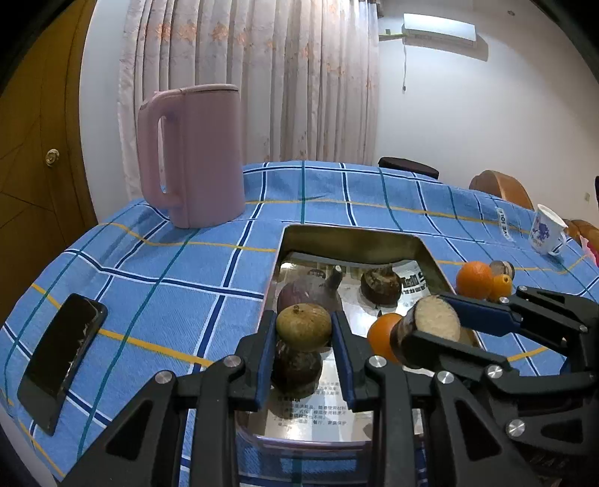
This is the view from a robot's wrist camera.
Under 8 cm from the camera, the orange @ [382, 331]?
Answer: No
Tell me how far into the scene the round olive-brown fruit @ [304, 326] sits, measured from the camera. Reply in plain English.
Answer: 10.5 cm or so.
Give the depth of the surface at [271, 114] relative to the camera. Reply in plain English.
Answer: Roughly 111.5 cm from the viewpoint.
Calculate the distance from the orange @ [382, 331] to the round olive-brown fruit @ [304, 326]. Reply in plain English.
Answer: The distance is about 7.0 cm.
